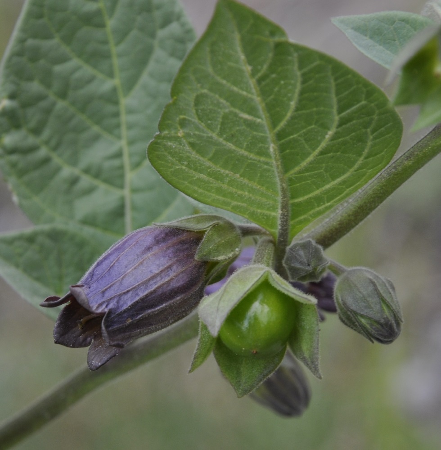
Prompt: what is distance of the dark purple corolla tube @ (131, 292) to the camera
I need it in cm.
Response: roughly 12.4 centimetres

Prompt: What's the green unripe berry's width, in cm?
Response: roughly 1.1 centimetres

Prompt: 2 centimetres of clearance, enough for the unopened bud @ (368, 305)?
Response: yes

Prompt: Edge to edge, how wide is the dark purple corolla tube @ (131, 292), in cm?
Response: roughly 1.3 centimetres

